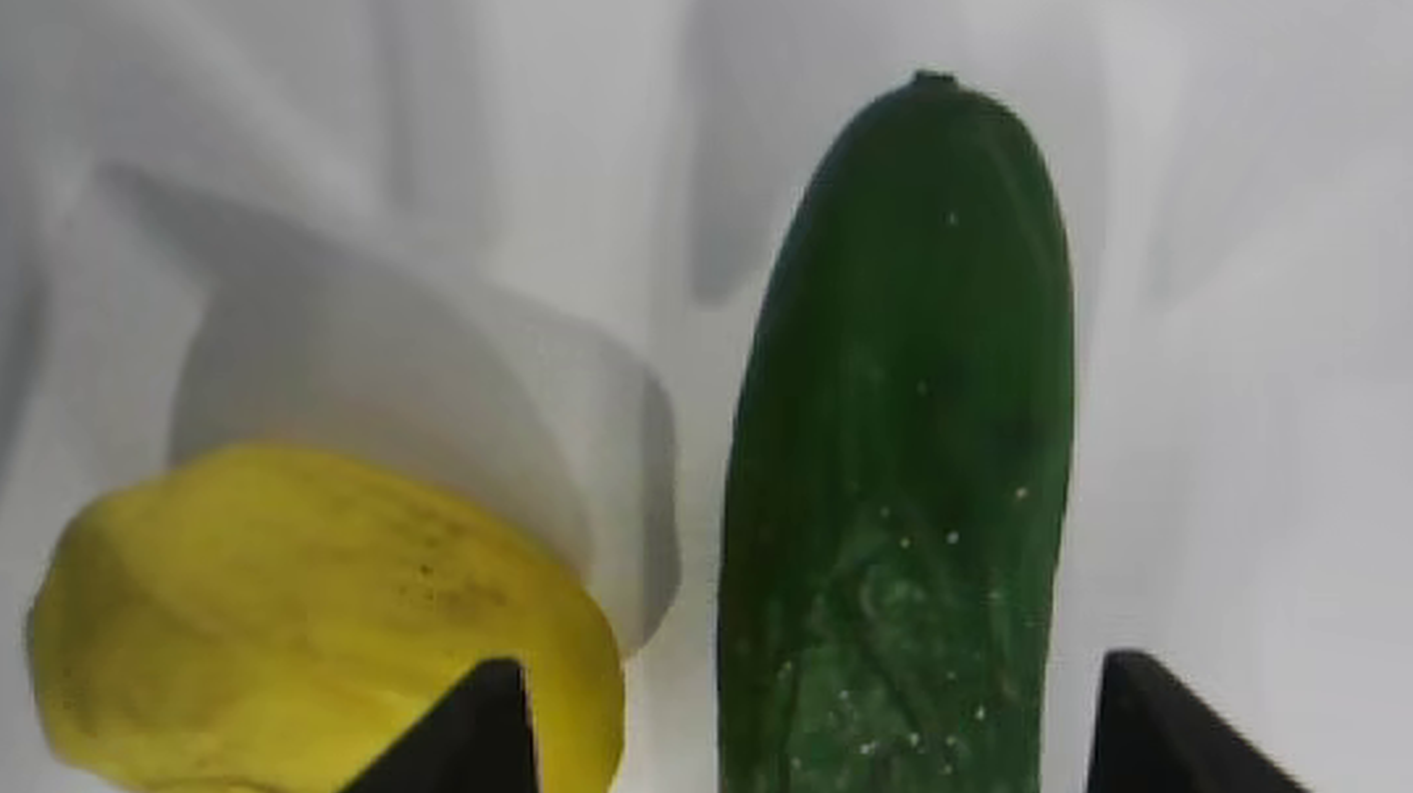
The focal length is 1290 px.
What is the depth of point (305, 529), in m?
0.163
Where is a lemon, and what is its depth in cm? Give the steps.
Location: (248, 615)
Endpoints: (30, 649), (613, 639)
Span in pixels = sqrt((613 - 30)^2 + (649 - 639)^2) = 583 px
Physical span: about 7.4 cm
Depth = focal length * physical span / span in pixels = 1290 * 7.4 / 583 = 16.4 cm
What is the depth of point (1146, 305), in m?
0.183
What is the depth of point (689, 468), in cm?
18.9
